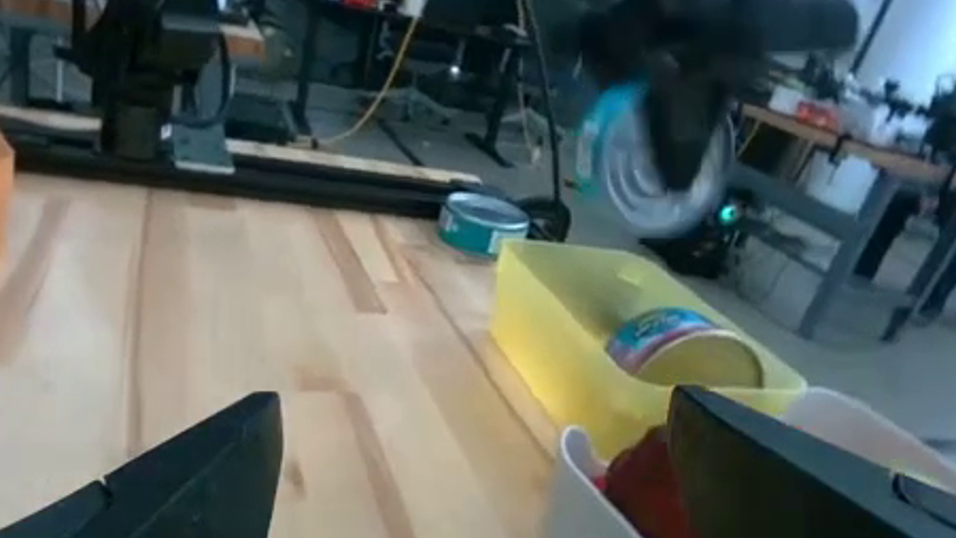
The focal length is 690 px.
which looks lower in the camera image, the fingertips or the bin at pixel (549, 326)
The fingertips.
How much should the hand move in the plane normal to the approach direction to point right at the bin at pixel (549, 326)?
Right: 0.064 meters / down: 0.101 meters.
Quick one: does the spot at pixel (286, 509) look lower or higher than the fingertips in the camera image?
Lower.
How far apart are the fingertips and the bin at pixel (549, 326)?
0.318 meters.
